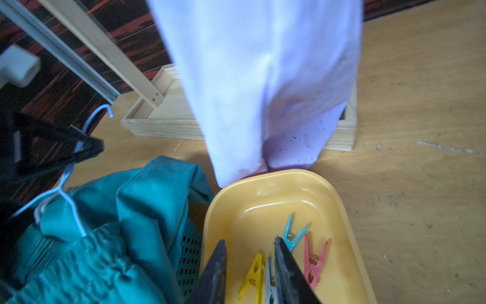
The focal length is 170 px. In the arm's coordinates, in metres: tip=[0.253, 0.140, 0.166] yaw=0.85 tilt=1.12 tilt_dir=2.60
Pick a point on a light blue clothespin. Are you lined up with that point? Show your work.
Light blue clothespin: at (292, 243)
Going straight down, the gripper lands at: (290, 268)
Error right in the picture: about 0.009 m
Error up in the picture: about 0.025 m
Picture right, in the arm's axes = (cos(yaw), sin(yaw)) = (cos(0.85), sin(0.85)) = (0.660, 0.751)
Picture up, in the arm's axes = (-sin(yaw), cos(yaw)) = (-0.751, 0.660)
Move = error right * picture right + error up * picture up = 0.009 * (0.660, 0.751) + 0.025 * (-0.751, 0.660) = (-0.013, 0.023) m
Goal = tip + move = (0.253, 0.140) + (-0.013, 0.023) = (0.240, 0.163) m
Distance to move = sqrt((-0.013)^2 + 0.023^2) = 0.026 m
Lined up (within 0.02 m)? 0.026 >= 0.02, so no
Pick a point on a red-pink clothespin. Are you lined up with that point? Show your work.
Red-pink clothespin: at (312, 268)
Going straight down, the gripper lands at: (290, 268)
Error right in the picture: about 0.028 m
Error up in the picture: about -0.001 m
Picture right, in the arm's axes = (cos(yaw), sin(yaw)) = (cos(0.85), sin(0.85)) = (0.660, 0.751)
Picture up, in the arm's axes = (-sin(yaw), cos(yaw)) = (-0.751, 0.660)
Move = error right * picture right + error up * picture up = 0.028 * (0.660, 0.751) + (-0.001) * (-0.751, 0.660) = (0.019, 0.020) m
Goal = tip + move = (0.253, 0.140) + (0.019, 0.020) = (0.272, 0.160) m
Distance to move = sqrt(0.019^2 + 0.020^2) = 0.028 m
Lined up (within 0.02 m)? 0.028 >= 0.02, so no
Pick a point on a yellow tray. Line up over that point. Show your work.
Yellow tray: at (252, 207)
Going straight down, the gripper lands at: (290, 268)
Error right in the picture: about -0.046 m
Error up in the picture: about 0.074 m
Picture right, in the arm's axes = (cos(yaw), sin(yaw)) = (cos(0.85), sin(0.85)) = (0.660, 0.751)
Picture up, in the arm's axes = (-sin(yaw), cos(yaw)) = (-0.751, 0.660)
Move = error right * picture right + error up * picture up = -0.046 * (0.660, 0.751) + 0.074 * (-0.751, 0.660) = (-0.086, 0.014) m
Goal = tip + move = (0.253, 0.140) + (-0.086, 0.014) = (0.167, 0.154) m
Distance to move = sqrt((-0.086)^2 + 0.014^2) = 0.087 m
Already lined up (within 0.02 m)? 0.087 >= 0.02, so no
